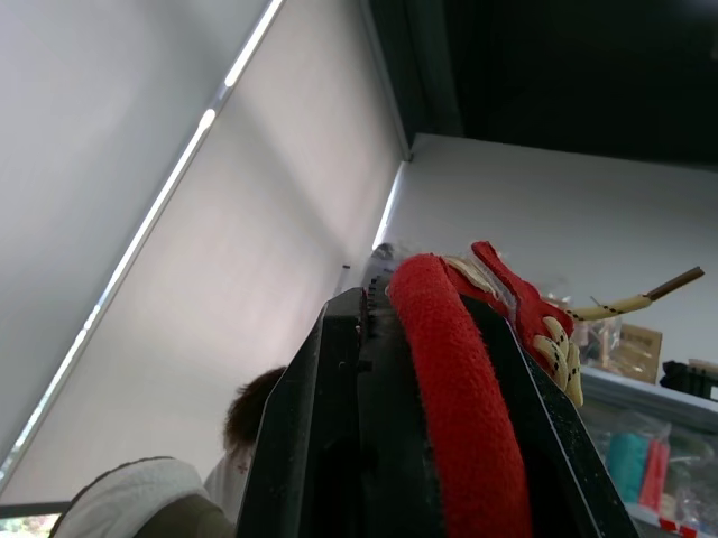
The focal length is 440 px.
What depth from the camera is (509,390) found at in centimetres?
6.3

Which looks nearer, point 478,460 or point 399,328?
point 478,460

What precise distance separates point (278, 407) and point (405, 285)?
1.12 inches

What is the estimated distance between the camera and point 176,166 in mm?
1193

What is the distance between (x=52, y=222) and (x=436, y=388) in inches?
42.90

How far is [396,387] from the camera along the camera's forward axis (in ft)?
0.215

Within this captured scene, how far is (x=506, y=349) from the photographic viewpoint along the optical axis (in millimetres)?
69

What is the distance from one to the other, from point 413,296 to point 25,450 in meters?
1.205

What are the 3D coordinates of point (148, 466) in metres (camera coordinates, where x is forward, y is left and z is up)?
(0.265, 0.128, -0.122)

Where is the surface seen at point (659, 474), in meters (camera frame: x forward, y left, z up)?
(1.035, -0.714, -0.498)

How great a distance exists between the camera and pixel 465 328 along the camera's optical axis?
6.5cm

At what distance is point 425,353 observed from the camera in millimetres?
64

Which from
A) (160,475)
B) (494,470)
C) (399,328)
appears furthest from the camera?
(160,475)

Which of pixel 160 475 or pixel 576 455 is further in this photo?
pixel 160 475

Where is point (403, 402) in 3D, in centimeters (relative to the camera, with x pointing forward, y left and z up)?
(6.3, -0.6, -2.0)

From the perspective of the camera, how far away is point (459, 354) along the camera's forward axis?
62 millimetres

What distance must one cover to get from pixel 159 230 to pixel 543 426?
49.21 inches

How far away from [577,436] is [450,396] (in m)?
0.020

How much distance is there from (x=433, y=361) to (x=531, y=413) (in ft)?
0.050

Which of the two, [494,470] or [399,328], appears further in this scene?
[399,328]

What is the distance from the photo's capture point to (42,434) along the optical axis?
978 millimetres

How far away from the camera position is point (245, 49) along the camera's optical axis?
53.64 inches

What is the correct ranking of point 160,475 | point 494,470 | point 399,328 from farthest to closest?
point 160,475
point 399,328
point 494,470
